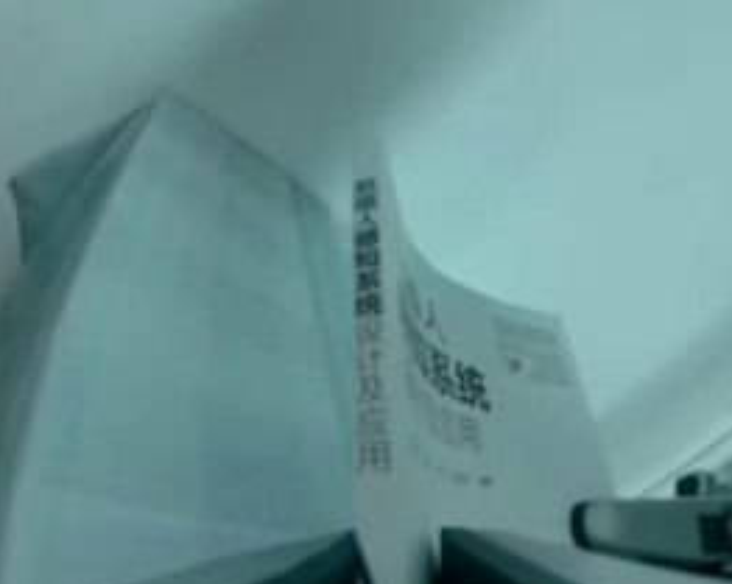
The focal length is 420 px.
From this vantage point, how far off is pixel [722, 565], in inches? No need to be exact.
6 inches from the camera.
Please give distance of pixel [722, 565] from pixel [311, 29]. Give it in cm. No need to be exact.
Somewhere around 55 centimetres.
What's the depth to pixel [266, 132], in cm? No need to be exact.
It's roughly 47 centimetres from the lens.
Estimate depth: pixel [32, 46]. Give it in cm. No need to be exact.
Approximately 32 centimetres.
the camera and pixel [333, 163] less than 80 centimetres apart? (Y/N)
Y
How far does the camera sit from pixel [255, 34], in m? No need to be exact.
0.40 metres, roughly.
